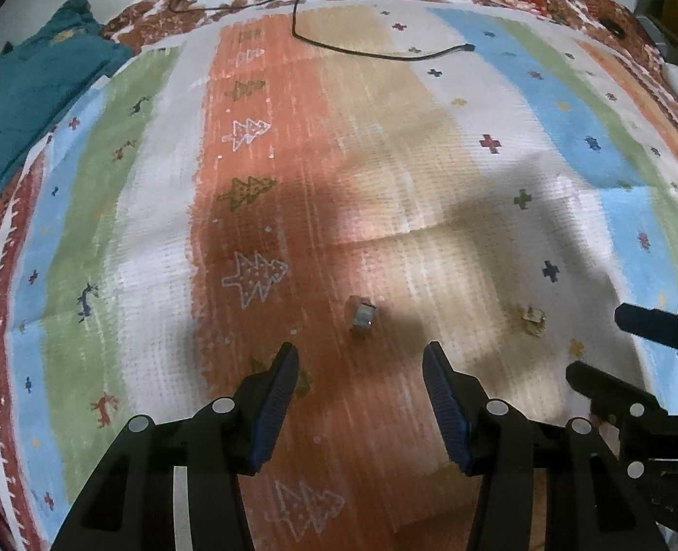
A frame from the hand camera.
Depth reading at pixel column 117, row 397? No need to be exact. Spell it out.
fifteen centimetres

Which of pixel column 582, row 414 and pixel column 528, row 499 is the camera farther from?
pixel column 582, row 414

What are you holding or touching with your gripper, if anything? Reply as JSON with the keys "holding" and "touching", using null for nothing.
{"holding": null, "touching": null}

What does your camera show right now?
My black gripper is over a colourful striped cloth patterned with trees, crosses and small animal figures, with two small objects lying on it and a dark cable near the far end.

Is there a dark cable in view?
Yes, near the top.

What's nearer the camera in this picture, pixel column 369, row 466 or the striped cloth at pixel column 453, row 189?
pixel column 369, row 466

